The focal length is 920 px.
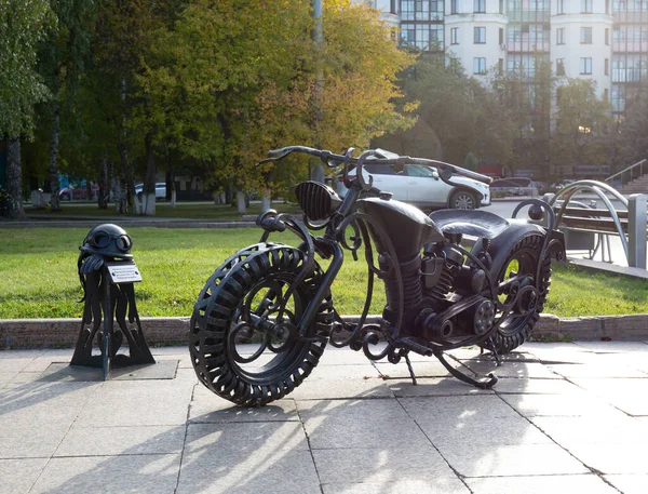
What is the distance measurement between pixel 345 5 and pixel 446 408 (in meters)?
24.0

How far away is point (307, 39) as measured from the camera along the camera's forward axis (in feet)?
86.5

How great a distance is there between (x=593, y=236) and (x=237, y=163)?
715 inches

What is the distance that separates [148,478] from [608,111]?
78.9 metres

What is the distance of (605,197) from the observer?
40.3 feet

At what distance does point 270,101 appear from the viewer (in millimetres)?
26406

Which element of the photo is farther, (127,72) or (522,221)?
(127,72)

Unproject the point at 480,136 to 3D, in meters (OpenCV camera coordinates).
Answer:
(11.04, -7.79, 65.25)

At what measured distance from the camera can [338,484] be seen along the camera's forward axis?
3971 mm

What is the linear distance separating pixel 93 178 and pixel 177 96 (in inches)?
833

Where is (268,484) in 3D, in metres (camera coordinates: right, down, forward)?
(-0.24, 1.02, 3.97)

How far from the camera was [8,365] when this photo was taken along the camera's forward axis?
6.39 meters

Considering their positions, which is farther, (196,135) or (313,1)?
(196,135)

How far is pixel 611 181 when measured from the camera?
5738 cm

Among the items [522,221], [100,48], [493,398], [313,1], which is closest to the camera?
[493,398]

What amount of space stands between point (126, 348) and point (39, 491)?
3.08 meters

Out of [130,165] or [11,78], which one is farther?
[130,165]

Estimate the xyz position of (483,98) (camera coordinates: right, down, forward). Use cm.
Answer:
(1153, -1071, 6675)

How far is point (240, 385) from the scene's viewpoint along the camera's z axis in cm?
504

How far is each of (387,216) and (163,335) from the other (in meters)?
2.49

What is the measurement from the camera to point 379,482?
4.00m

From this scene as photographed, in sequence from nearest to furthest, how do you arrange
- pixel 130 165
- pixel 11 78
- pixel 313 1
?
1. pixel 11 78
2. pixel 313 1
3. pixel 130 165

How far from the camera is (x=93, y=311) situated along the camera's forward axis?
621 centimetres
